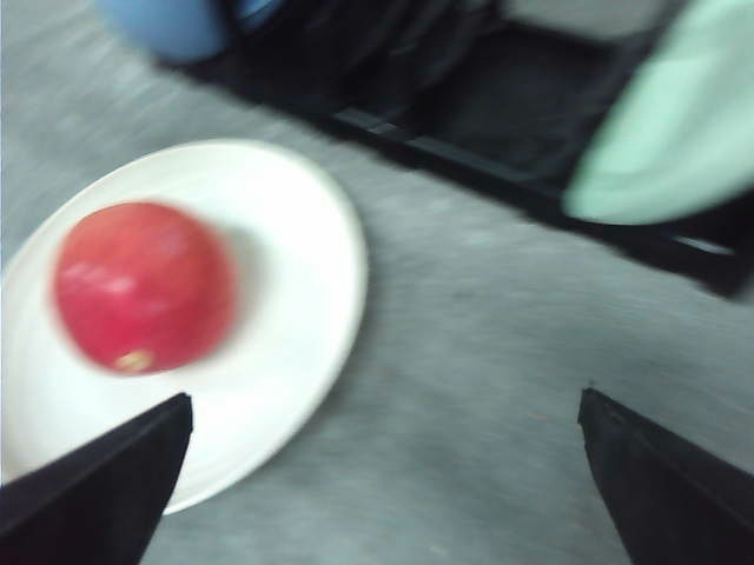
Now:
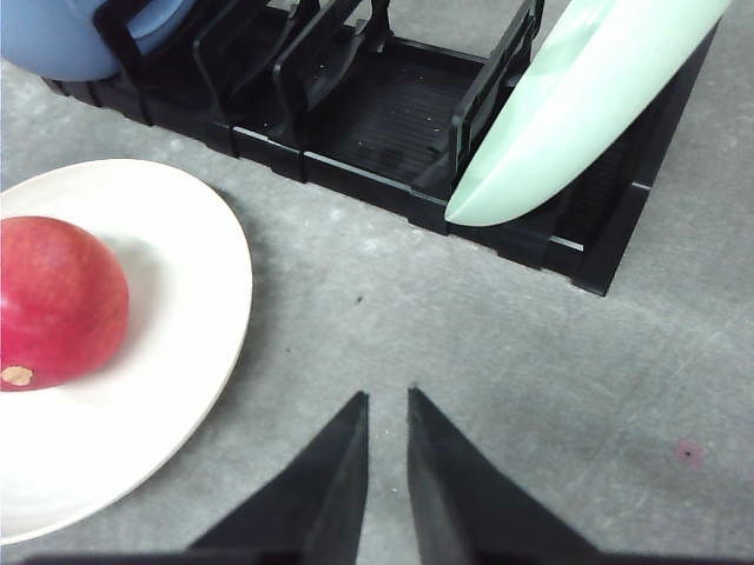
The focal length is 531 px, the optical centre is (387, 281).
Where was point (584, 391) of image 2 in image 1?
[716, 408]
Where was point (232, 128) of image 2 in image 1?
[337, 113]
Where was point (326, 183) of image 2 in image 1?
[430, 171]
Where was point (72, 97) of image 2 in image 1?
[172, 77]
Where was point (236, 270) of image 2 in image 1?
[339, 258]
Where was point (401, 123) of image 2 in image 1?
[510, 109]
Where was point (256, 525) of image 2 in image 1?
on the gripper
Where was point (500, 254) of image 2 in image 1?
[619, 253]
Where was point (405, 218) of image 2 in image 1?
[518, 210]
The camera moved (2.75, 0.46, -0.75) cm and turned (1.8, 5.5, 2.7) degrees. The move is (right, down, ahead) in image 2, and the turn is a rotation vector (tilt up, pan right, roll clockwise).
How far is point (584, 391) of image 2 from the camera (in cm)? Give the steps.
Match in image 1: (716, 408)
Lens distortion: small
With the camera's turn undone = (716, 408) rotated by (-1.8, -5.5, -2.7) degrees = (657, 405)
Disparity in x = 657 − 584 = 73 px
Pixels from centre = 657 − 387 = 270 px
Depth = (focal length × move right − pixels from centre × move ahead) ÷ disparity = (531 × 2.75 − 270 × (-0.75)) ÷ 73 = (1460.25 − (-202.5)) ÷ 73 = 1662.75 ÷ 73 = 22.8 cm
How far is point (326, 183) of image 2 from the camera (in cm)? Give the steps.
Match in image 1: (430, 171)
Lens distortion: small
With the camera's turn undone = (430, 171) rotated by (-1.8, -5.5, -2.7) degrees = (374, 188)
Disparity in x = 374 − 326 = 48 px
Pixels from centre = 374 − 387 = -13 px
Depth = (focal length × move right − pixels from centre × move ahead) ÷ disparity = (531 × 2.75 − (-13) × (-0.75)) ÷ 48 = (1460.25 − 9.75) ÷ 48 = 1450.5 ÷ 48 = 30.2 cm
